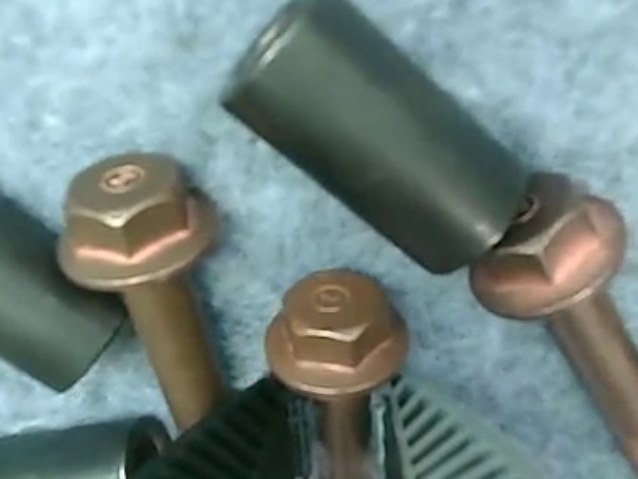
| the copper bolt at x=334, y=335 depth (millimeters) | 99 |
| the spot at pixel x=593, y=196 depth (millimeters) | 95 |
| the spot at pixel x=323, y=270 depth (millimeters) | 114 |
| the spot at pixel x=303, y=246 depth (millimeters) | 112 |
| the spot at pixel x=188, y=301 depth (millimeters) | 110 |
| the spot at pixel x=602, y=139 depth (millimeters) | 99 |
